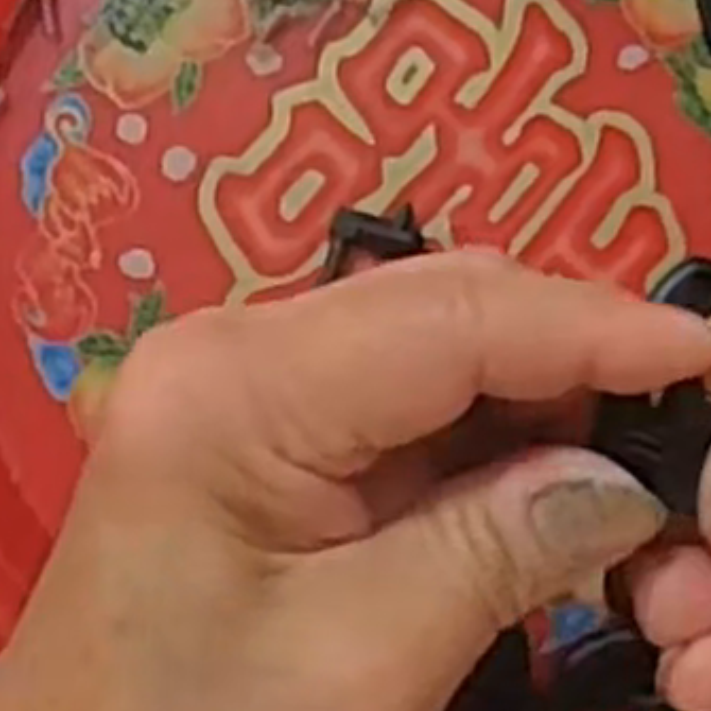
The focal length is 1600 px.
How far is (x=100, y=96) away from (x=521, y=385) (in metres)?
0.152

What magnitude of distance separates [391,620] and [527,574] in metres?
0.022

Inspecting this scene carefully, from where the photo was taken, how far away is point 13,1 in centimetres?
33.8

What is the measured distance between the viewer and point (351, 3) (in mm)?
341

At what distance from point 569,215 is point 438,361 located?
0.432 ft

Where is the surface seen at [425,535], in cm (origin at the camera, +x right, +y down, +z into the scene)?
(1.0, 2.5, 22.6)

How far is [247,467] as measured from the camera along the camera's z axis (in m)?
0.213

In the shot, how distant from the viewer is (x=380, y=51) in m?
0.340

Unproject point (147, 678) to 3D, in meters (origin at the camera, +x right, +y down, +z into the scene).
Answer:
(-0.027, 0.041, 0.211)

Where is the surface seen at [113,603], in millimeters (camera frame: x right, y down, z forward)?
(-31, 32, 214)

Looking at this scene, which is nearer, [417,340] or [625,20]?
[417,340]

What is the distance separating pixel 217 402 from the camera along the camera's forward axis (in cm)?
21.2

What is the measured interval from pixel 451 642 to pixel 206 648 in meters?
0.034

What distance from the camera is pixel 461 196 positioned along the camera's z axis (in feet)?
1.108

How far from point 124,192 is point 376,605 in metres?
0.145

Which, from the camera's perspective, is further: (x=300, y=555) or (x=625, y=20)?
(x=625, y=20)

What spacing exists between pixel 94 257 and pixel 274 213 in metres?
0.038

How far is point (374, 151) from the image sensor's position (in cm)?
33.8

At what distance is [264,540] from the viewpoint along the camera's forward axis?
0.711 feet

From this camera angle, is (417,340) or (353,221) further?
(353,221)

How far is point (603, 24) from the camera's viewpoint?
0.342 meters
